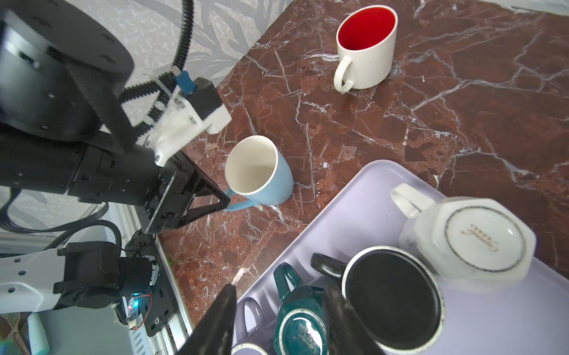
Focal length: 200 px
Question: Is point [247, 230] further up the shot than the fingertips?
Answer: yes

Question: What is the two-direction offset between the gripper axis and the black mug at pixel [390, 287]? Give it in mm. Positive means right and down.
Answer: (103, 75)

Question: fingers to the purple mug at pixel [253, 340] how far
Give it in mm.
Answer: 173

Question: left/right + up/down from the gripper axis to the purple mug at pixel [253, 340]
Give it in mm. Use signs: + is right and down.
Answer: (-24, 160)

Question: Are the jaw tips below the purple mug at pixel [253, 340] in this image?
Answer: no

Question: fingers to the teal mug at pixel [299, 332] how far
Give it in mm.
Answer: 120

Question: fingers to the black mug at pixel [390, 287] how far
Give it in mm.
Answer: 139

